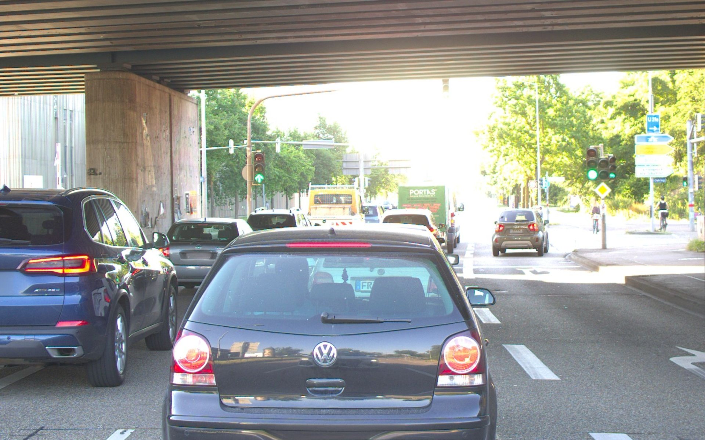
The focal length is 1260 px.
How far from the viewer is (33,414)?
31.3 feet

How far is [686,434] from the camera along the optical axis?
885 cm

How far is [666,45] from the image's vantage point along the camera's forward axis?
94.2 ft

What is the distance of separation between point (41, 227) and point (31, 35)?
1612 cm

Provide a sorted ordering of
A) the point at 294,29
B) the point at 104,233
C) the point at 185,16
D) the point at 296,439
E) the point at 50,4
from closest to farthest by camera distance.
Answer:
the point at 296,439 → the point at 104,233 → the point at 50,4 → the point at 185,16 → the point at 294,29

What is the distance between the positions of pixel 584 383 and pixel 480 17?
43.7ft

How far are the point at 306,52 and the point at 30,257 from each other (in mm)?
20059

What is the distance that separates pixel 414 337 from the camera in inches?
220

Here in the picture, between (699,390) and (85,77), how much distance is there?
25474mm

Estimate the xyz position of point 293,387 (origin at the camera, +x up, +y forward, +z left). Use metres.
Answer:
(-0.75, 5.54, 0.25)

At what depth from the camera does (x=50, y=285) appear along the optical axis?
9.93 meters

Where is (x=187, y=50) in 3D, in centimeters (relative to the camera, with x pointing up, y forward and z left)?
(393, 3017, 391)

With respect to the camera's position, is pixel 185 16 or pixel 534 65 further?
pixel 534 65

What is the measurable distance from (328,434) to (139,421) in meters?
4.10

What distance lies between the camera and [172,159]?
32.7 meters

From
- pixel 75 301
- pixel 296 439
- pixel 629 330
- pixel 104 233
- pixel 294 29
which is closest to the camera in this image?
pixel 296 439

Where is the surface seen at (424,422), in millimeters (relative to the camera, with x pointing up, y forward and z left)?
(-912, 5579, -329)

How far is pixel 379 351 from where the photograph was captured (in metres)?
5.60

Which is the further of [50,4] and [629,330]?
[50,4]

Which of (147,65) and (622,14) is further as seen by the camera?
(147,65)

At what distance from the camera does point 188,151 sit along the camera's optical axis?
3488cm

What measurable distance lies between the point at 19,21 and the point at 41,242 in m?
14.0

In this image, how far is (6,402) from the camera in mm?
10204
